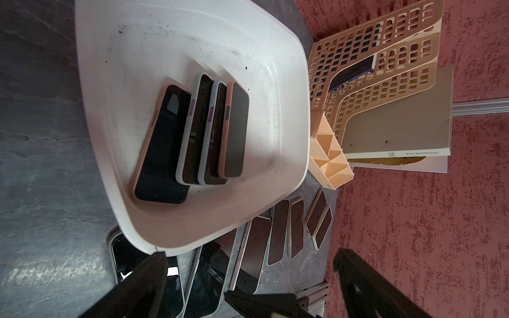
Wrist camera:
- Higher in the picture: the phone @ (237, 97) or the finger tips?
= the phone @ (237, 97)
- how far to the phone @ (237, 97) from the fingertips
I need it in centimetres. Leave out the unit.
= 25
